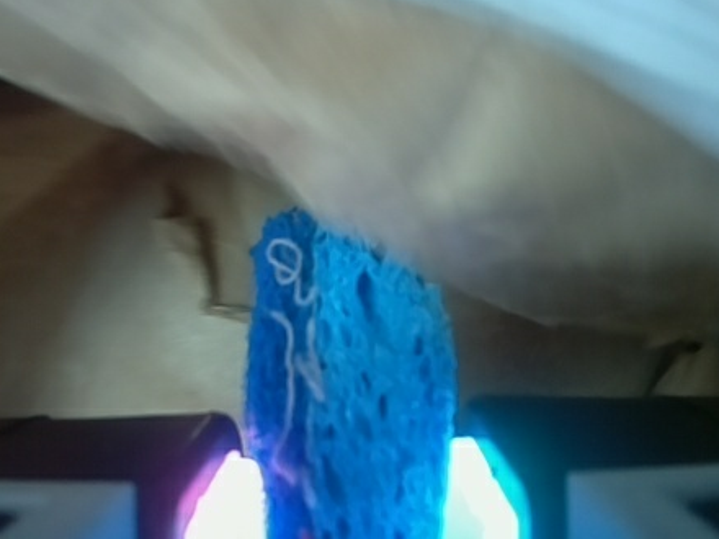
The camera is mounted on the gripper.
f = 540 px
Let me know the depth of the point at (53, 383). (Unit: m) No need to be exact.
Close to 0.17 meters.
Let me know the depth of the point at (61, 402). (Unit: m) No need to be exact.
Close to 0.17 meters.
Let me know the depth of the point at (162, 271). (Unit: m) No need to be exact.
Close to 0.16 meters.
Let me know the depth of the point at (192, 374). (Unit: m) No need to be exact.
Close to 0.16 meters.
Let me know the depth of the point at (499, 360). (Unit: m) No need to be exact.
Close to 0.16 meters.
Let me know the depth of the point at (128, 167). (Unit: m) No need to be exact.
Close to 0.16 meters.
